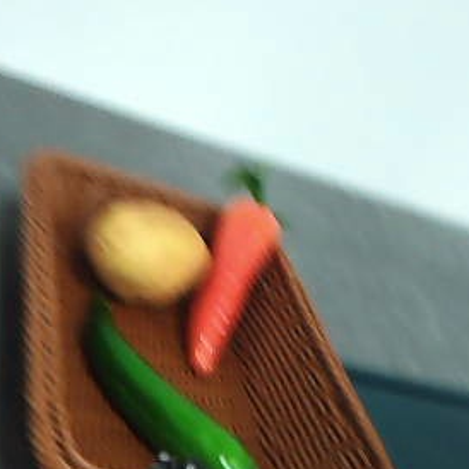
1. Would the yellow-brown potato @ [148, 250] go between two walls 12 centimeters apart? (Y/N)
Y
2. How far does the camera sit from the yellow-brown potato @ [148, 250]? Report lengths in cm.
The camera is 48.2 centimeters from the yellow-brown potato @ [148, 250].
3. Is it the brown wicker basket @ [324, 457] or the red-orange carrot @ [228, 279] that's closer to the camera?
Going with the brown wicker basket.
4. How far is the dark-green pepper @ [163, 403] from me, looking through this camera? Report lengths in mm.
The depth is 408 millimeters.
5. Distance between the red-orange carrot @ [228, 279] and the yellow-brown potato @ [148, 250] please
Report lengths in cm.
Somewhere around 6.3 centimeters.
